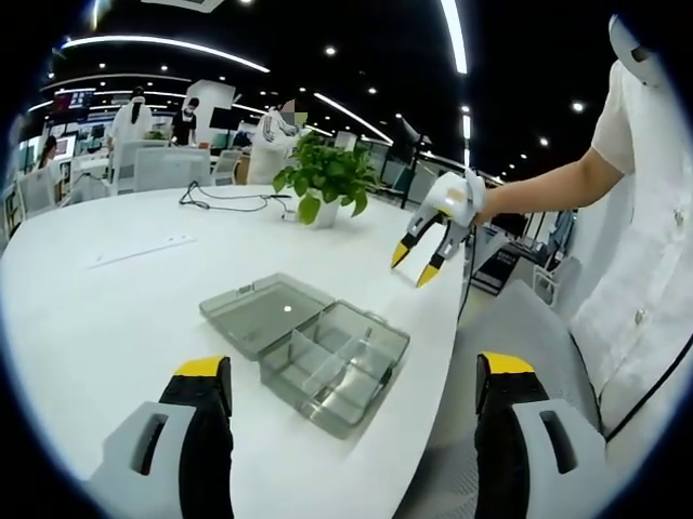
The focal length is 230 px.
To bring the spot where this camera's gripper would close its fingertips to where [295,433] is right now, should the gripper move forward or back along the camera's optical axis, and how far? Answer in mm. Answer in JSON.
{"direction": "forward", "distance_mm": 49}

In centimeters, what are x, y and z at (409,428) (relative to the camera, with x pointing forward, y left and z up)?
(19.5, -6.4, -18.8)

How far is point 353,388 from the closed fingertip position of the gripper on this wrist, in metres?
0.152

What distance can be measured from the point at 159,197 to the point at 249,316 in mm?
786

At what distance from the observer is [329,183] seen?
2.212ft

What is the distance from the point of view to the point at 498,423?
5.3 cm

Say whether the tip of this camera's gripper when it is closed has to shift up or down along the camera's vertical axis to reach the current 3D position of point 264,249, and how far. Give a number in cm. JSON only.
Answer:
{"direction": "up", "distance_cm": 8.0}

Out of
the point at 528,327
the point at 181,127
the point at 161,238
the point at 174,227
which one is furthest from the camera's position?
the point at 181,127

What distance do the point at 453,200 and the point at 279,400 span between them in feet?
1.054

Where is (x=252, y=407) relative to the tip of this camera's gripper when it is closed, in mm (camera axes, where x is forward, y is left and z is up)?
(60, 101, -89)

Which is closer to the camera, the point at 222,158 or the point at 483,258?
the point at 483,258

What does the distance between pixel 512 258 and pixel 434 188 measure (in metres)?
2.852

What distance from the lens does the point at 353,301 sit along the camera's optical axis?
0.413 m

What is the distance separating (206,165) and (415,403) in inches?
50.44

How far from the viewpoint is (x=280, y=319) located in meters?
0.280

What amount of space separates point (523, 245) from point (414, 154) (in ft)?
6.528

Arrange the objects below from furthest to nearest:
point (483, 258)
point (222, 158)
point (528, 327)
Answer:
point (222, 158)
point (483, 258)
point (528, 327)

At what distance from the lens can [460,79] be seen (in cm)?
247.8

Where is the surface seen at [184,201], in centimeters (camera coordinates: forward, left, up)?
(64.3, 60.0, 20.5)

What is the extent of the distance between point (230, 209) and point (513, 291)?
32.70 inches

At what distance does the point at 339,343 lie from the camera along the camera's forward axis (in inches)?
11.88

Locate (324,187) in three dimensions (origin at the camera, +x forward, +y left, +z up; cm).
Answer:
(67.2, 8.3, 21.7)

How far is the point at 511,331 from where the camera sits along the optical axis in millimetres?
266

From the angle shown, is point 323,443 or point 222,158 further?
point 222,158

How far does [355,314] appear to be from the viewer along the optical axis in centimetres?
31.2

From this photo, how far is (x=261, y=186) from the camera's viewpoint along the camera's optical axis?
1230mm

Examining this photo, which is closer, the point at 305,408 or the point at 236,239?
the point at 305,408
